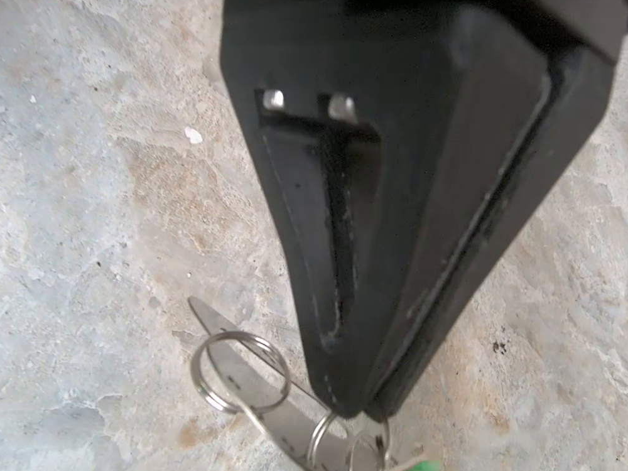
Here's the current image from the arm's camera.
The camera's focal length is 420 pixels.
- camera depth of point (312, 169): 9.3cm
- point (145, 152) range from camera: 22.5cm
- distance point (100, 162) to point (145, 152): 1.9cm
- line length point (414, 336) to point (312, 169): 3.9cm
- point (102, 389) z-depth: 19.5cm
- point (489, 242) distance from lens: 7.2cm
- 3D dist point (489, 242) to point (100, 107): 20.8cm
